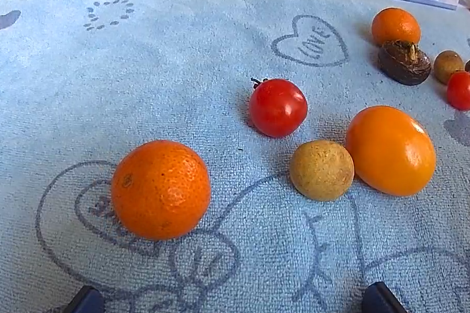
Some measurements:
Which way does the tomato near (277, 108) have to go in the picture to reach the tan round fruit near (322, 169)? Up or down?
down
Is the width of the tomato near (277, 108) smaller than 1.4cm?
No.
